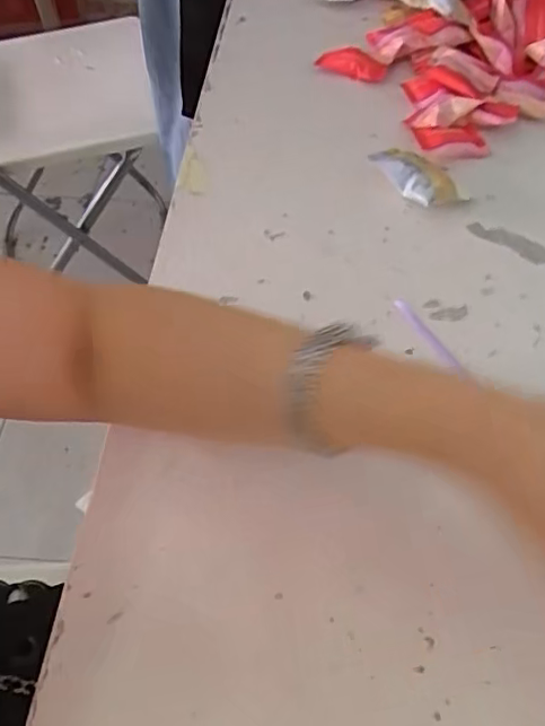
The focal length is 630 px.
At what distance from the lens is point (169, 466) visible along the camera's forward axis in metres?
0.363

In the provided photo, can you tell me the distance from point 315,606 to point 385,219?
29.2 cm

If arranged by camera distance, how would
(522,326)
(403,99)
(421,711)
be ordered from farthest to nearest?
(403,99)
(522,326)
(421,711)

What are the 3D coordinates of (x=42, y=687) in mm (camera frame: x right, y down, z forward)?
(-108, 153, 298)

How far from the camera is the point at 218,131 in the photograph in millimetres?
566

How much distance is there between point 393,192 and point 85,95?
2.891ft

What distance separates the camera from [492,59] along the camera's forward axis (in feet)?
1.875

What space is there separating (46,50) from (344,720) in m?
1.217

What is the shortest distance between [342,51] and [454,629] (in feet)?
1.680

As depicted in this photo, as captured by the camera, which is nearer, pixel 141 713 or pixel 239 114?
pixel 141 713

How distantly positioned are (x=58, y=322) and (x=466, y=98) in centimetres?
40.5

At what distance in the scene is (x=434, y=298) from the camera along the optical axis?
1.431 feet

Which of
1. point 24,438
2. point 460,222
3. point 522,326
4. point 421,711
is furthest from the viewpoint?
point 24,438

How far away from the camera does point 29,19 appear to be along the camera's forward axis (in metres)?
1.852

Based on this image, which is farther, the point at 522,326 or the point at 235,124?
the point at 235,124

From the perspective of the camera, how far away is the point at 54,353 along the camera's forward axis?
29.4 centimetres

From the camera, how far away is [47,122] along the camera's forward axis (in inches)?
48.85

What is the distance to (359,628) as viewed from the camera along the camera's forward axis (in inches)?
12.14

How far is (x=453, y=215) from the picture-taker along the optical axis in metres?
0.479

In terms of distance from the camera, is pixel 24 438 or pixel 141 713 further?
pixel 24 438

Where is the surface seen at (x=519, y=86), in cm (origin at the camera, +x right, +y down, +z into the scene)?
(21.2, -23.6, 54.5)

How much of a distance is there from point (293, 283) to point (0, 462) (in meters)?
1.011

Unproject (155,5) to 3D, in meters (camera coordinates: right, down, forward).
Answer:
(-0.159, -0.490, 0.903)
